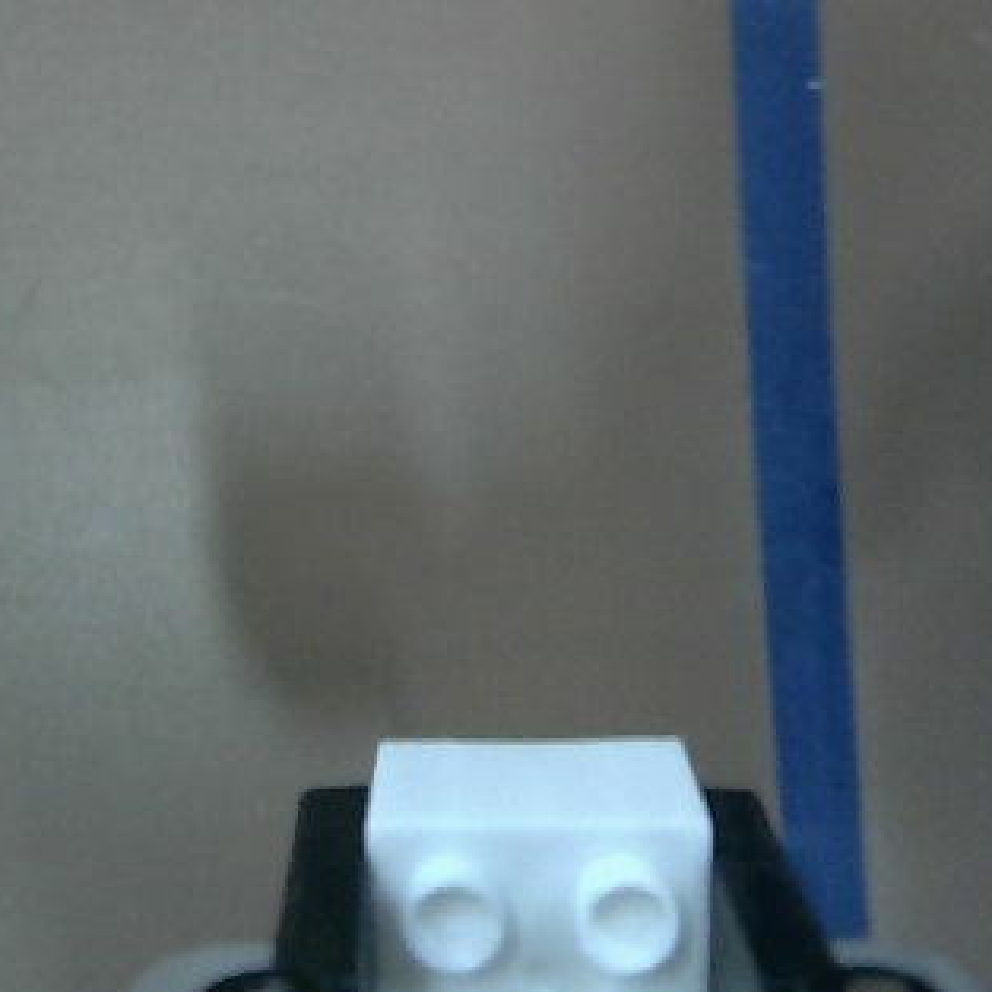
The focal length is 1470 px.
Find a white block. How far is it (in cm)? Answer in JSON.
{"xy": [537, 930], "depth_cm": 13.6}
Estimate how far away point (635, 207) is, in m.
0.178
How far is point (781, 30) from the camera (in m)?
0.175
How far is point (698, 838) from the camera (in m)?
0.135
